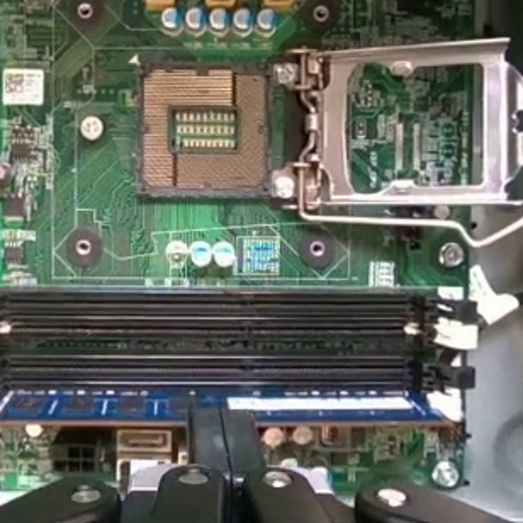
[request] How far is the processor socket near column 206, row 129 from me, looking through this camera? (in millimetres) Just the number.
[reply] 214
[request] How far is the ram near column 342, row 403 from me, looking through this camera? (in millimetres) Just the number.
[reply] 199
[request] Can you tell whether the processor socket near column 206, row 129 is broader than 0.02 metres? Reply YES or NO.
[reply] YES
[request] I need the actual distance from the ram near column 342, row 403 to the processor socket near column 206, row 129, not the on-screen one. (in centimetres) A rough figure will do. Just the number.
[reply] 9
